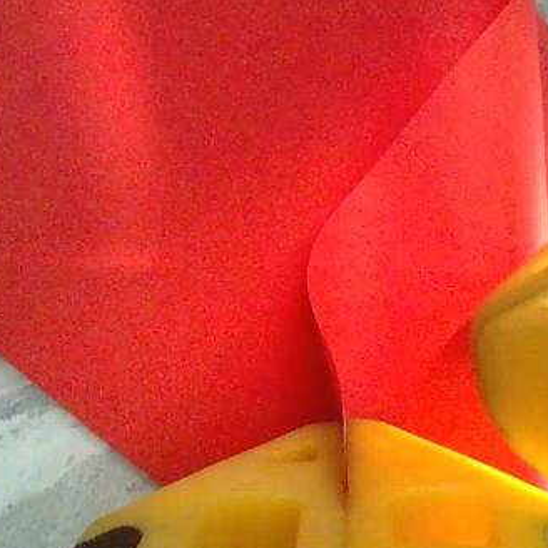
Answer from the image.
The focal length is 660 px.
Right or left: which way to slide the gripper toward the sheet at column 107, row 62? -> left
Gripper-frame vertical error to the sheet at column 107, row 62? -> up 5.3 cm
